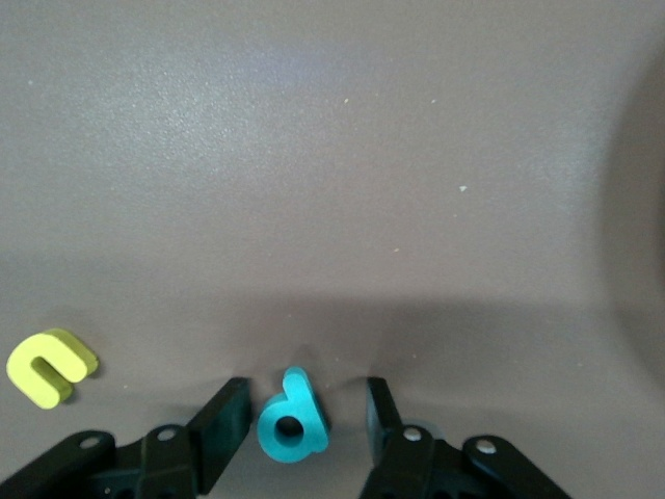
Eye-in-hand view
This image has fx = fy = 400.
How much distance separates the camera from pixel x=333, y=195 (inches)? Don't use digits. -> six inches
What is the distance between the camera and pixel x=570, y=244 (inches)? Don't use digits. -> six inches
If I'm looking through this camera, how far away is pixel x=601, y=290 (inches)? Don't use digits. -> six inches
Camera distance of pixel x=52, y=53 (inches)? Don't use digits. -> six inches
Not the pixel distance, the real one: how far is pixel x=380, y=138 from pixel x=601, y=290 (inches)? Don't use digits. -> four inches
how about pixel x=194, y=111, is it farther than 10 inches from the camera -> no
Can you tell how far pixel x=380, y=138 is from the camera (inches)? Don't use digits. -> six inches
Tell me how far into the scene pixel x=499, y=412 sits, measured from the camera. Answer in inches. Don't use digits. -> six inches
